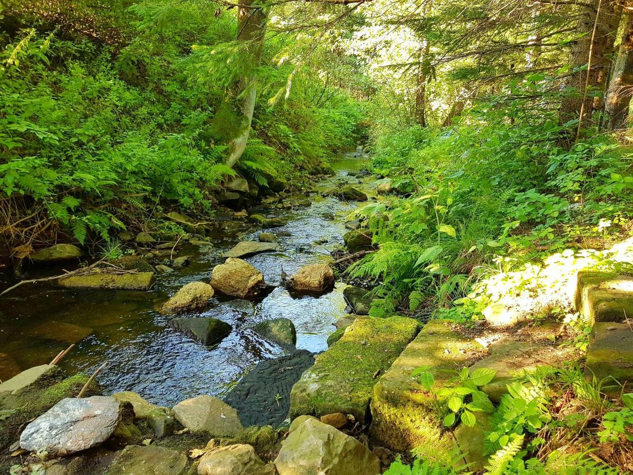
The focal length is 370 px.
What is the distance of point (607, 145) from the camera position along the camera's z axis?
3764mm

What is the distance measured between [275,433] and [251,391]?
1.08 metres

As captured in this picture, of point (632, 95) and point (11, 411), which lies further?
point (632, 95)

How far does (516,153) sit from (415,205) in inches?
68.3

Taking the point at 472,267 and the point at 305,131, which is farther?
the point at 305,131

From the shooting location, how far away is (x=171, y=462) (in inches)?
89.3

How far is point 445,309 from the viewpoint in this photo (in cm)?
360

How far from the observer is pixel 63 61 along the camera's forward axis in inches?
336

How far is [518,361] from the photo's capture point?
224 cm

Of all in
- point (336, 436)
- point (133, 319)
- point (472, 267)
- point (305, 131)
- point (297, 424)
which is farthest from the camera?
point (305, 131)

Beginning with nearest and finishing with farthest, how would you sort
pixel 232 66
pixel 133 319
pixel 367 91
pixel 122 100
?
pixel 133 319
pixel 232 66
pixel 122 100
pixel 367 91

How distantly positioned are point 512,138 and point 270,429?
4.71 metres

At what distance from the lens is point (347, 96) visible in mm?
28625

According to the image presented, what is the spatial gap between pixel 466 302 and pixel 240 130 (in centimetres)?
883

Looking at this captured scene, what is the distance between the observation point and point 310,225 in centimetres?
907

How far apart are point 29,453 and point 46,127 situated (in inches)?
210

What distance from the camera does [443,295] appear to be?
4.02 metres

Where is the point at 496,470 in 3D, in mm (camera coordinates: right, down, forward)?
(762, 985, 1566)

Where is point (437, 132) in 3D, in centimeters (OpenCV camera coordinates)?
(282, -246, 866)

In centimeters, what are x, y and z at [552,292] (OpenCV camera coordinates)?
(176, 41, 277)

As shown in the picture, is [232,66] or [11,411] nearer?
[11,411]

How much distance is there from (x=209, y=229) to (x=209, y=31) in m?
7.22

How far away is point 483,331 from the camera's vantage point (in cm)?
283
